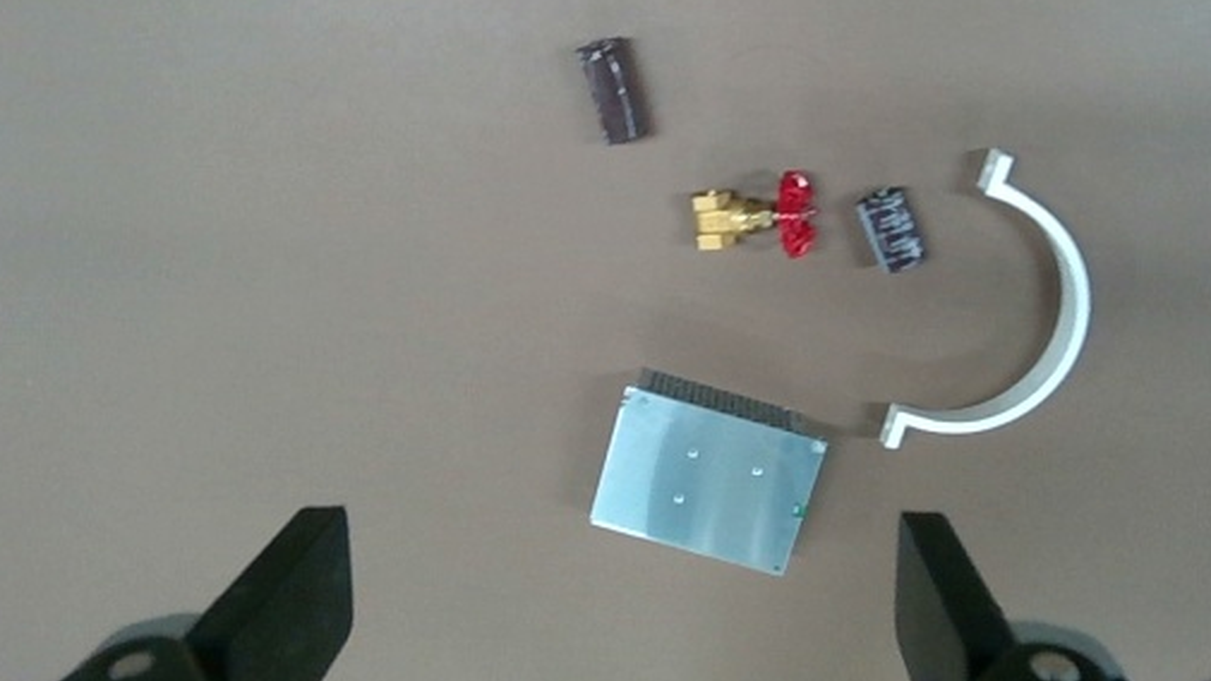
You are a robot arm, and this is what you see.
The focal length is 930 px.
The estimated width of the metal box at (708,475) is 130 millimetres.
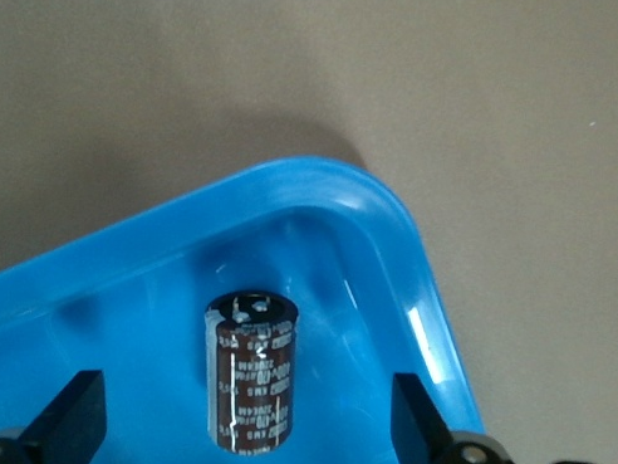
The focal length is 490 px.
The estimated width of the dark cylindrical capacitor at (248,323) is 27 millimetres.
